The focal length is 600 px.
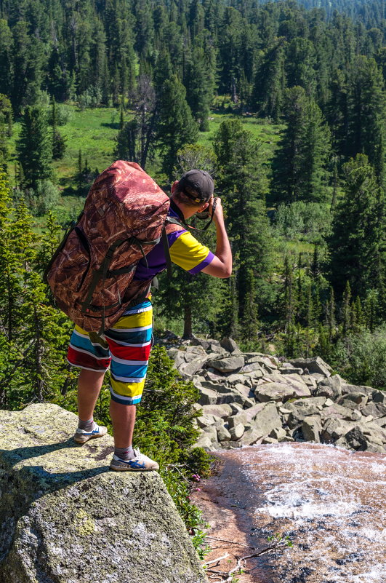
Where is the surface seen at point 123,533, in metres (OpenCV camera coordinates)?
(-0.44, 1.53, 3.77)

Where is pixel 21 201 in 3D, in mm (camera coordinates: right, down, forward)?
(-3658, -1922, 12711)

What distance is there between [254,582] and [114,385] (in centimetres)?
268

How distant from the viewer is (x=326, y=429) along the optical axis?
11664 mm

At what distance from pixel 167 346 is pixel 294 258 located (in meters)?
22.1

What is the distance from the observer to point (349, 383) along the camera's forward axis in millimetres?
21047

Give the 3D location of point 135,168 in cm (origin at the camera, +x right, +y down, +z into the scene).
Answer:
(-35, -75, 362)

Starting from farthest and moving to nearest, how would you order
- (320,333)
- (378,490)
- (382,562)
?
1. (320,333)
2. (378,490)
3. (382,562)

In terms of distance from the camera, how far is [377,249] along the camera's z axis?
137 feet

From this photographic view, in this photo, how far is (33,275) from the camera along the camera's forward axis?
29.2 feet

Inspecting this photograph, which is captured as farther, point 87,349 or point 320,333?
point 320,333

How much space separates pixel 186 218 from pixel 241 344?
2444 cm

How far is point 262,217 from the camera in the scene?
40688mm

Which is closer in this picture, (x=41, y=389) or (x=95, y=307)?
(x=95, y=307)

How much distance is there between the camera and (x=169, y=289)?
26.4 metres

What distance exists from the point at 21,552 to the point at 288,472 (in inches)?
215

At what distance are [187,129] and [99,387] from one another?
212 ft

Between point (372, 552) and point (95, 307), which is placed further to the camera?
point (372, 552)

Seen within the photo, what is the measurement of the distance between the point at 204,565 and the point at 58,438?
1.92 metres

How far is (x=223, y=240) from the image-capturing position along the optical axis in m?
3.98

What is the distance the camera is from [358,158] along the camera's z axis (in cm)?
5897

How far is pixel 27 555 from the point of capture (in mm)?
3496

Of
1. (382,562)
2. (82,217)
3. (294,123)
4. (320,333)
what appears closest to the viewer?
(82,217)
